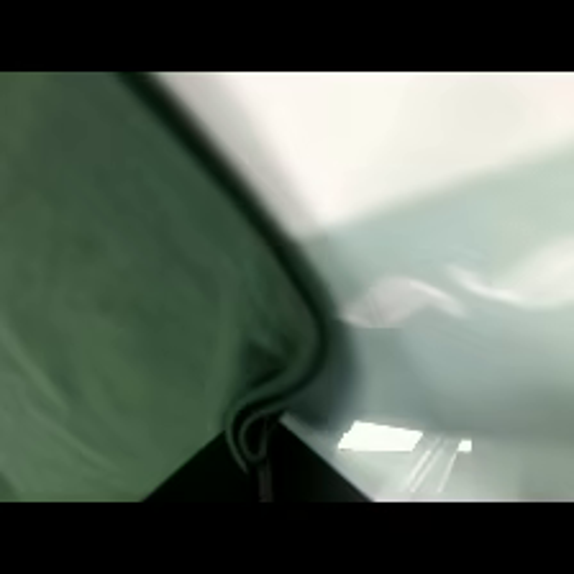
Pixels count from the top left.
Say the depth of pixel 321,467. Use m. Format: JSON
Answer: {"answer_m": 0.151}
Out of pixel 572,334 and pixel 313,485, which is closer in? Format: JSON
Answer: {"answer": "pixel 572,334"}
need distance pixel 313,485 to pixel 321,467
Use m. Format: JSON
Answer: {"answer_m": 0.013}
